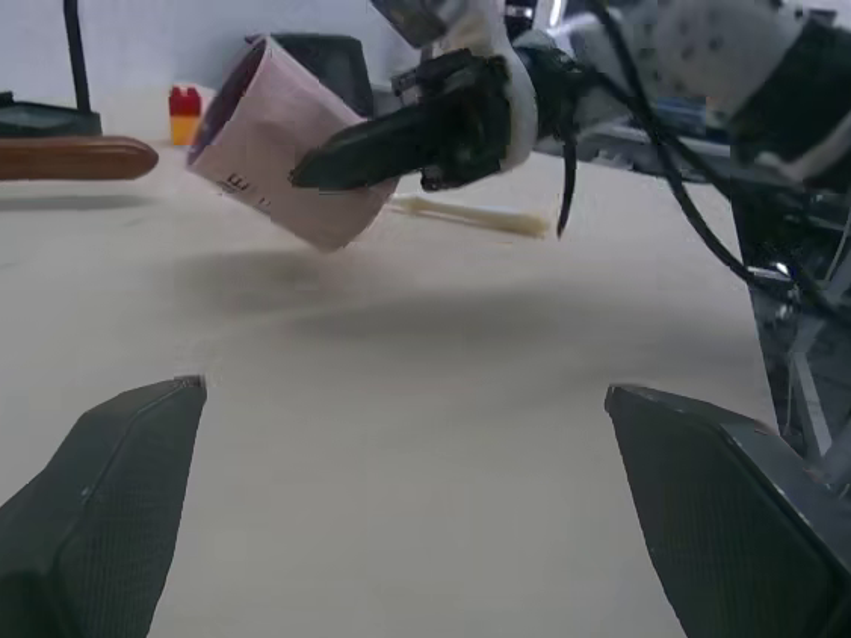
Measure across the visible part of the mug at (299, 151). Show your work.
Physical size ≈ 7.7 cm
Opposite edges: (260, 212), (336, 94)
Apparent size = √((336 − 260)² + (212 − 94)²) = 140 px
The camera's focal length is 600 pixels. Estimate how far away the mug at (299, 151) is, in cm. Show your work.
Distance = focal length × physical size ÷ apparent size = 600 × 7.7 ÷ 140 = 33.0 cm
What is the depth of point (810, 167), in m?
0.31
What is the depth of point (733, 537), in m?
0.07
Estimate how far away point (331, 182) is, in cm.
32.1
